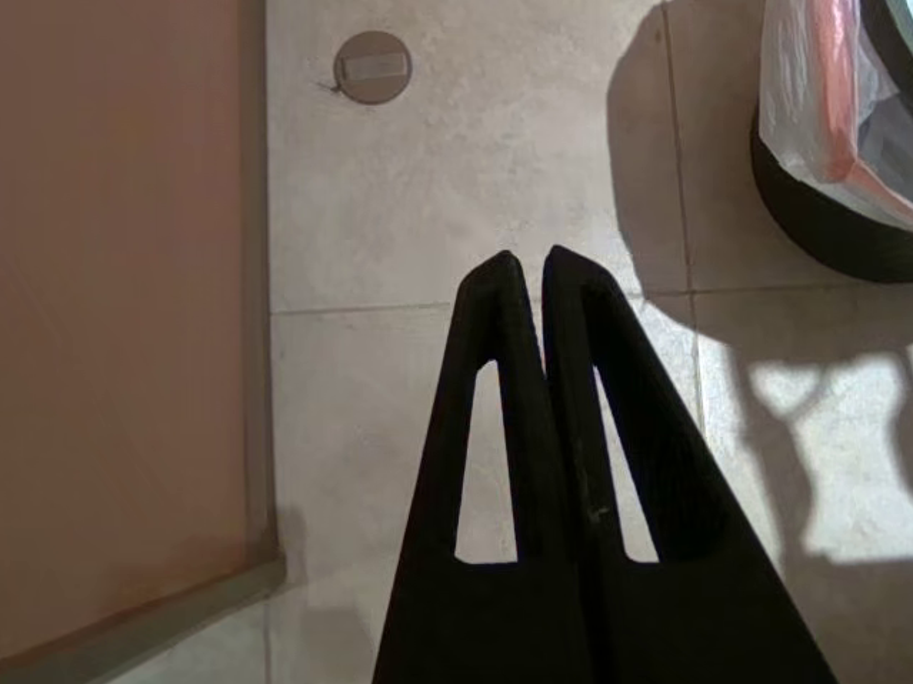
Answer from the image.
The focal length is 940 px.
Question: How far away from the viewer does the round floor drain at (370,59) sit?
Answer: 69.6 cm

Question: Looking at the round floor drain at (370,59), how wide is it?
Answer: 5.7 cm

